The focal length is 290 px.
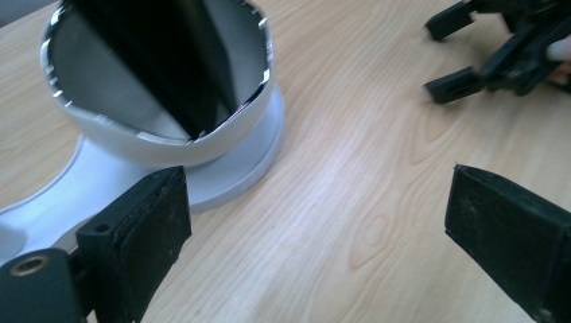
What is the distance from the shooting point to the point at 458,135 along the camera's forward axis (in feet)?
0.809

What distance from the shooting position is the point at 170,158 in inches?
6.61

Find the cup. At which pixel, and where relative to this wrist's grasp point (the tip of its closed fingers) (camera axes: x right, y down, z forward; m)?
(101, 121), offset (-0.103, -0.028, 0.034)

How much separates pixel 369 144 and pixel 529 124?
0.469 ft

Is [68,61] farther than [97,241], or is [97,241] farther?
[68,61]

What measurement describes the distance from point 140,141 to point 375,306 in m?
0.167

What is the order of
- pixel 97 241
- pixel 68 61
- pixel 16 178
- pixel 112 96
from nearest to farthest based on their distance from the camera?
pixel 97 241 → pixel 68 61 → pixel 112 96 → pixel 16 178

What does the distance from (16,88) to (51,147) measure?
97mm

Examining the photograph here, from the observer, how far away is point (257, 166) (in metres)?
0.219

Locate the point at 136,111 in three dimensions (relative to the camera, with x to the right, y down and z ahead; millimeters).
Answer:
(-114, -39, 223)

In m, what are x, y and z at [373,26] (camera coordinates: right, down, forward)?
(0.099, -0.153, 0.329)

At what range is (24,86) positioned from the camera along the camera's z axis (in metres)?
0.287

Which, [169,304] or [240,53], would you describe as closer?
[169,304]

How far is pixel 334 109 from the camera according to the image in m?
0.264

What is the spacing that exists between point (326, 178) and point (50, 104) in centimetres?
26.7

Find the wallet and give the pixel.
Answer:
(167, 61)

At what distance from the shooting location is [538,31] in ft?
0.701

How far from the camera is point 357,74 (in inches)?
11.32

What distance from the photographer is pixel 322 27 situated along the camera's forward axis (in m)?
0.328
